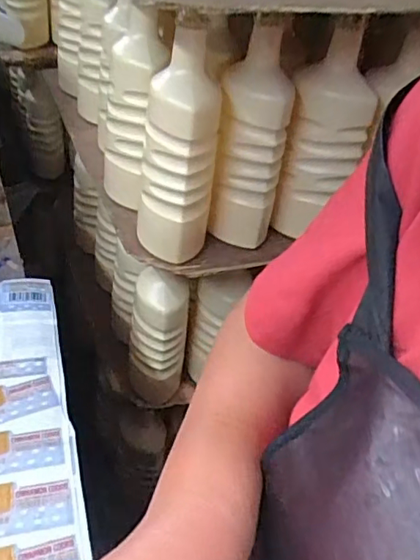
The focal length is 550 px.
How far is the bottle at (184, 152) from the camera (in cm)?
54.0
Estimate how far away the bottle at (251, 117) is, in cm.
55.4
